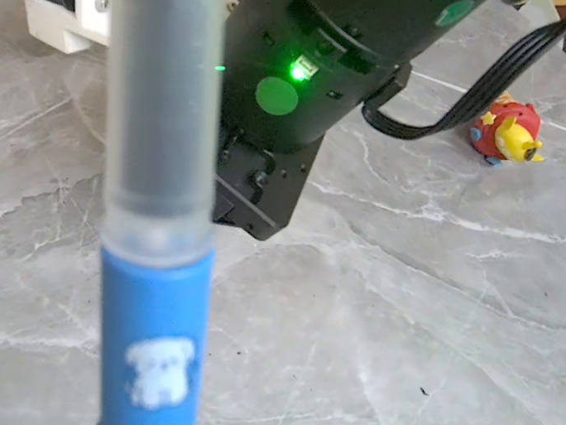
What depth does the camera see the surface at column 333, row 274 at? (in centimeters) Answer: 34.0 cm or so.
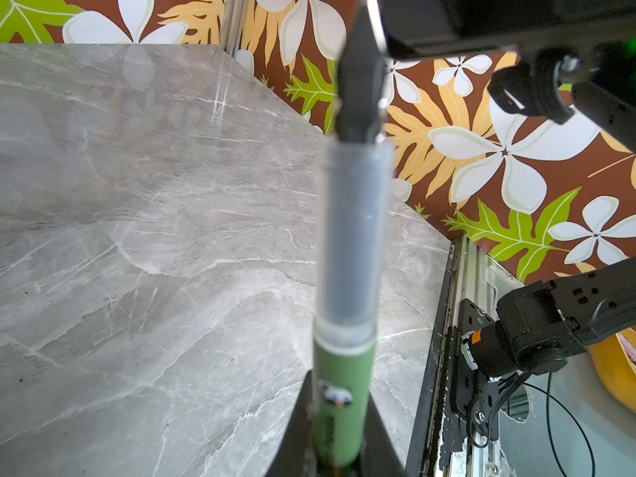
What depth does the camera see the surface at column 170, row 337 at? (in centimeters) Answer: 26.3 cm or so.
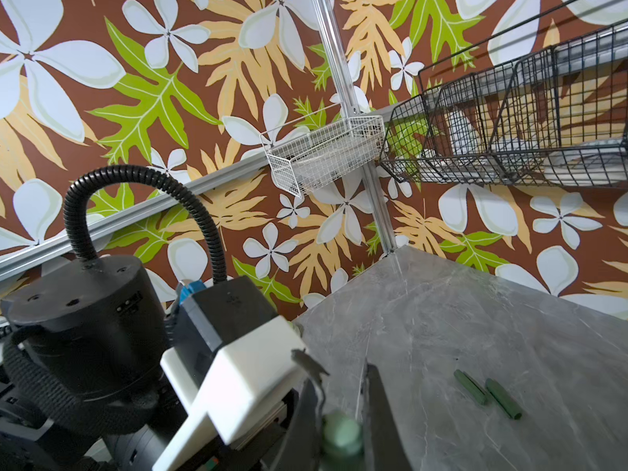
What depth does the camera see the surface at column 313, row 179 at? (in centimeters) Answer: 60.2 cm or so.
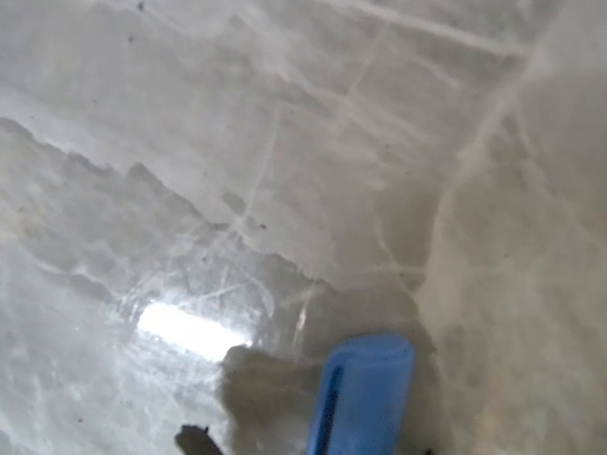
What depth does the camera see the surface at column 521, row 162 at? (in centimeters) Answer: 7.5 cm or so.
